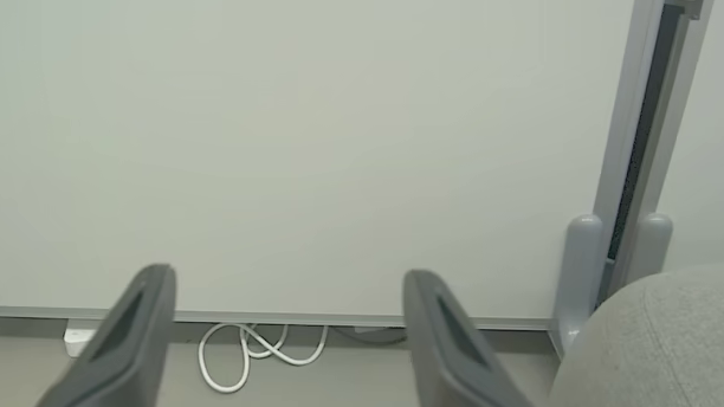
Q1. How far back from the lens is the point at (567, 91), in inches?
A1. About 26.7in.

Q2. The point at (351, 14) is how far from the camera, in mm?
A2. Its depth is about 648mm.

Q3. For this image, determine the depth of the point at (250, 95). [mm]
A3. It's 690mm away.

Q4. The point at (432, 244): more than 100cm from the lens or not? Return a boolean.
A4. false

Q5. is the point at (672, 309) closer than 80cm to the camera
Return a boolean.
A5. true

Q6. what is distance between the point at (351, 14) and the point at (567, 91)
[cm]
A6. It comes to 25.2cm.

